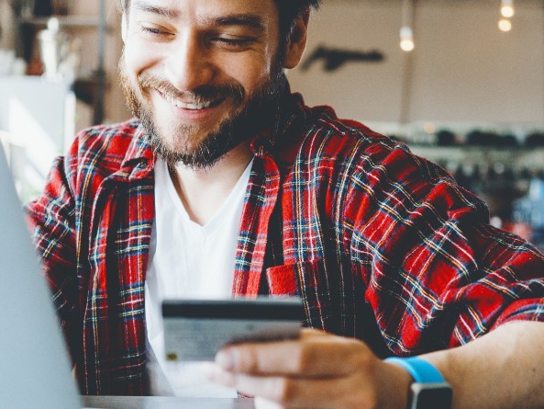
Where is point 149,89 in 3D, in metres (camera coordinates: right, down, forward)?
(-0.19, -0.18, 1.12)

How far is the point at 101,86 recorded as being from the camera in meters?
5.42

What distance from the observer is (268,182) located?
115 cm

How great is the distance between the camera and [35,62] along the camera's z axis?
5.30 m

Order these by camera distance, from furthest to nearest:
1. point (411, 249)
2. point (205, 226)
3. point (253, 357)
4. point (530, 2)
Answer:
1. point (530, 2)
2. point (205, 226)
3. point (411, 249)
4. point (253, 357)

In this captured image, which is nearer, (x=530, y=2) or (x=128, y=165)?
(x=128, y=165)

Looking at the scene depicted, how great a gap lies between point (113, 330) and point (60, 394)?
2.07ft

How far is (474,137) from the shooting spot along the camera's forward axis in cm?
709

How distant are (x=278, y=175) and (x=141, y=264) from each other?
0.26 m

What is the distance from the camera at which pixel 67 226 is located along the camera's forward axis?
1.20m

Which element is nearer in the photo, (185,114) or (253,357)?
(253,357)

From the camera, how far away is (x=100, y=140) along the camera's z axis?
1.30m

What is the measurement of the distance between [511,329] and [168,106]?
2.01ft

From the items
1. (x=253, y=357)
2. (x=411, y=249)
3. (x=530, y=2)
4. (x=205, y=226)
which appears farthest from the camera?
(x=530, y=2)

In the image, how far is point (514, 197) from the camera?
7065mm

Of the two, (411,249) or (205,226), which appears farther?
(205,226)

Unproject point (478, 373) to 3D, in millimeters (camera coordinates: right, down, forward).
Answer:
(203, 166, 694)

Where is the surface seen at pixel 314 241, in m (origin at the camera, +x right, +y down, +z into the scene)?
(0.06, 0.06, 1.10)

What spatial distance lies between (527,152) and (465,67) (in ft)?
3.51

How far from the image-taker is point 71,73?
4.97 m

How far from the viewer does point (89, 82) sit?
5480 mm

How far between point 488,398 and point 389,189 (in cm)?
41

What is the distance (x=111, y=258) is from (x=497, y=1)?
6.92 m
